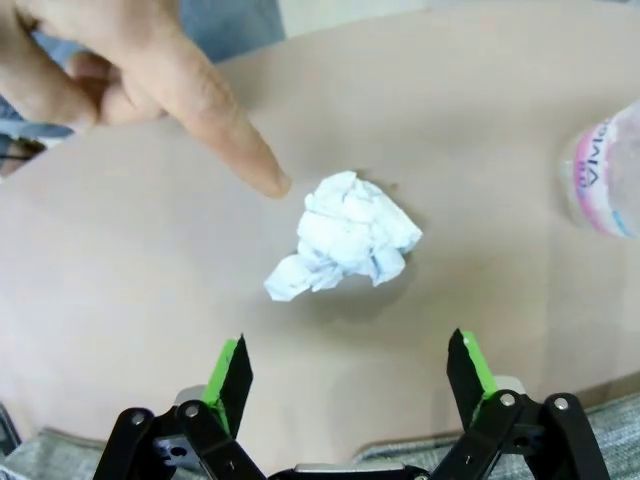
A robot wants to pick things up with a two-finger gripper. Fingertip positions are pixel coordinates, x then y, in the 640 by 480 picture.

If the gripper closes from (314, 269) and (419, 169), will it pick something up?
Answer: No

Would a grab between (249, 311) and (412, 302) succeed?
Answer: No

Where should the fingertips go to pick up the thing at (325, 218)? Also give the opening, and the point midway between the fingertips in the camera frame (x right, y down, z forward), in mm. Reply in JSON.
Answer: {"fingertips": [[287, 217], [408, 296]], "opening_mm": 73, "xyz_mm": [15, 4, 183]}

